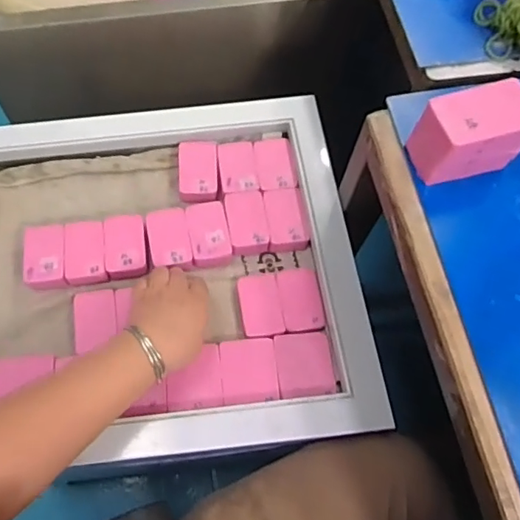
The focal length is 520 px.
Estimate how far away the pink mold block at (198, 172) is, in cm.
64.7
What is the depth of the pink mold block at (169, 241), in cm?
61.6
